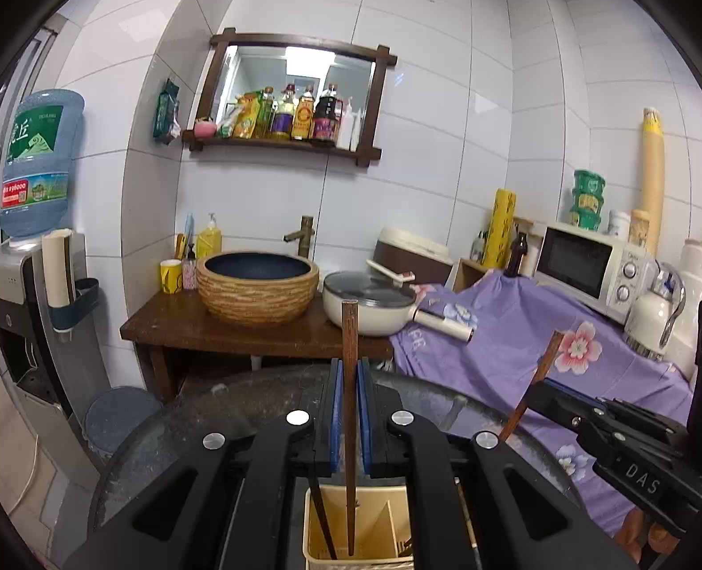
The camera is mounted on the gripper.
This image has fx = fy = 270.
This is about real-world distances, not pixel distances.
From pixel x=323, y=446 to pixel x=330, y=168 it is 1058 mm.
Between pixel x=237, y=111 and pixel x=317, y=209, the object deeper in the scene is pixel x=317, y=209.
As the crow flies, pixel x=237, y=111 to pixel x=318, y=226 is 561 mm.
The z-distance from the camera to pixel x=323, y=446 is 71 mm.
